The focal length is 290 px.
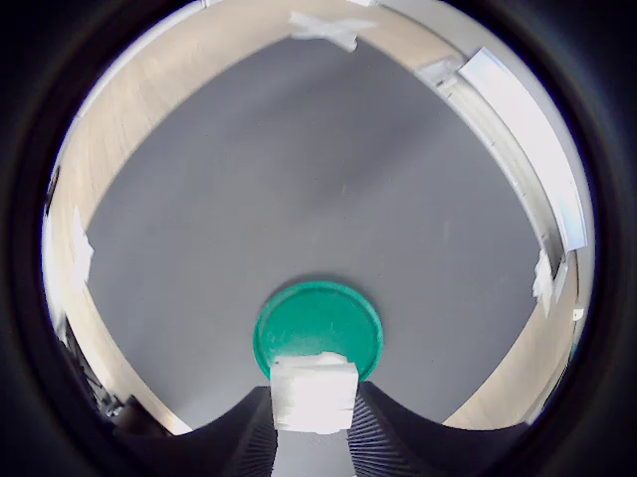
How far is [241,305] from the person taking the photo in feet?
0.583

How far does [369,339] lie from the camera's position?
0.589ft

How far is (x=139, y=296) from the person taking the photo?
171 mm

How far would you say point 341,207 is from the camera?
18.6cm

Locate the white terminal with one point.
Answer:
(314, 386)

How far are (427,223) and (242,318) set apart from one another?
0.144 meters

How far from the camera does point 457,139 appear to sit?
0.644ft

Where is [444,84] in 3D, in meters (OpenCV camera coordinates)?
(0.129, -0.170, 0.208)

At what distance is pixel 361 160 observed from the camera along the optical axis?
0.189 metres

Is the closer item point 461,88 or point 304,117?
point 304,117

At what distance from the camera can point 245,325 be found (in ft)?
0.581

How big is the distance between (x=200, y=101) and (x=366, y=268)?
192 mm

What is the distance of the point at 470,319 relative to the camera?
189mm

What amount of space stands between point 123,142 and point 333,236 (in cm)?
22.7

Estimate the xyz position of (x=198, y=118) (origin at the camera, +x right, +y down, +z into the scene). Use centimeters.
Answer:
(-10.0, -10.4, 18.1)

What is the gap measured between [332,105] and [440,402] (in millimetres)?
268

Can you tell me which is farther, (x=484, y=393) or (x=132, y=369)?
(x=484, y=393)

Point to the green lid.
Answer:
(317, 323)

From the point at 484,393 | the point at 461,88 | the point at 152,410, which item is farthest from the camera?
the point at 461,88
